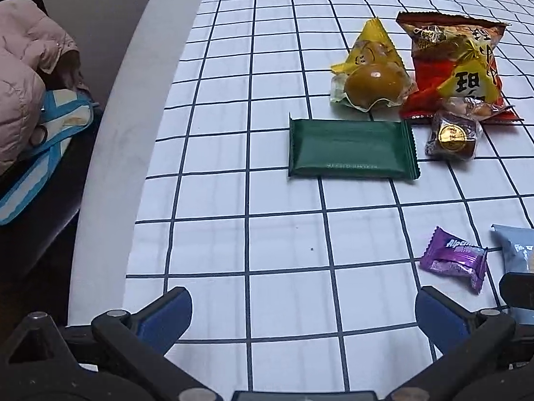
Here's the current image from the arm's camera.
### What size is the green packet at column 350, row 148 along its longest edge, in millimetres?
86 mm.

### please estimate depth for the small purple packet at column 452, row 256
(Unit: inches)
Around 7.7 in.

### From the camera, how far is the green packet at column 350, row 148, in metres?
It's roughly 0.241 m from the lens.

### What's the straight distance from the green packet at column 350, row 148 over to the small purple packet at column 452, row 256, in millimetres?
Roughly 98 mm.

